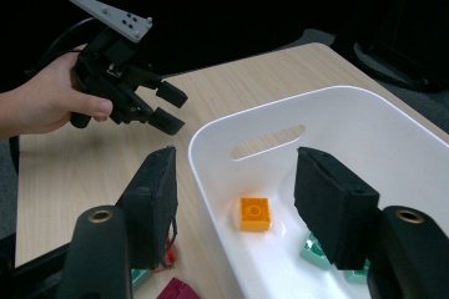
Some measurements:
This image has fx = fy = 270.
Q1. With respect to the image's vertical axis, is the bin at <348, 94> displaced down or up from the orange brick at <255, 213>?
A. up
B. down
A1. A.

Q2. With the bin at <348, 94> as the reference, is the orange brick at <255, 213> to its left or right in the image?
A. right
B. left
A2. B.

Q3. Is the orange brick at <255, 213> narrow enough to go between the gripper's fingers at their full opening of 4.4 cm?
A. No
B. Yes
A3. B.

